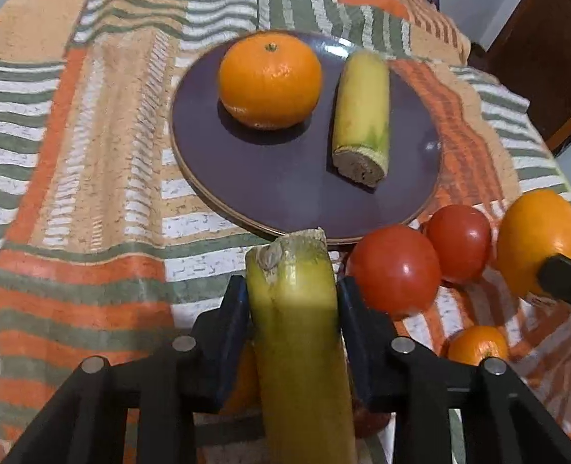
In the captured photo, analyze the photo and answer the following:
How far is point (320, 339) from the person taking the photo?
0.335 feet

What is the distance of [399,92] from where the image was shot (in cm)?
22.5

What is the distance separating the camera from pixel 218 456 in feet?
0.362

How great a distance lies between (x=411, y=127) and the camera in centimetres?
21.4

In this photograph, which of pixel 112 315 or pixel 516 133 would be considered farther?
pixel 516 133

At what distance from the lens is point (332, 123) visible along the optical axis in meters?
0.211

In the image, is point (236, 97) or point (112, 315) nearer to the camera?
point (112, 315)

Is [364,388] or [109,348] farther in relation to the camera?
[109,348]

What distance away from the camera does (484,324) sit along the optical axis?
0.515 feet

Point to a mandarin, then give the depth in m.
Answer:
(270,80), 0.162 m

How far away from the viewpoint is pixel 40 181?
0.161 m

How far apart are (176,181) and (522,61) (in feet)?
7.191

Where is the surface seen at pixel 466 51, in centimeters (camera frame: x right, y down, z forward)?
(30.7, -30.1, 39.8)

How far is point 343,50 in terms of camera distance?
230 millimetres

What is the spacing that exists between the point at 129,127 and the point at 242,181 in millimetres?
78

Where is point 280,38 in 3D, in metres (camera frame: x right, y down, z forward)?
(-0.004, -0.120, 0.169)

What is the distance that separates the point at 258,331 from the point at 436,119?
0.225 meters

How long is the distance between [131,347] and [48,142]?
6.34 inches
